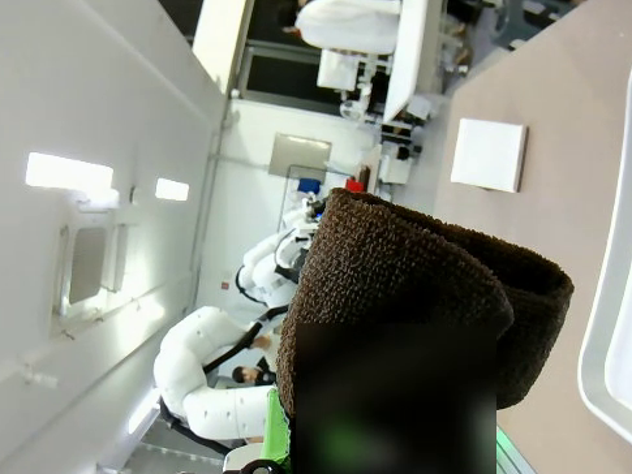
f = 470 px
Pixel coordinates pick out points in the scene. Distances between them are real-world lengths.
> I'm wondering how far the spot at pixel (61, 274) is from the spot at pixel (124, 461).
6.9ft
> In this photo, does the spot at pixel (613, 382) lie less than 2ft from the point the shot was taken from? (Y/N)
Y
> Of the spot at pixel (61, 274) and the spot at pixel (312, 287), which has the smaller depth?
the spot at pixel (312, 287)
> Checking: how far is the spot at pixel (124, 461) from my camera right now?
12.2ft
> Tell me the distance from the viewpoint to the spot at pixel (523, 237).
2.2ft
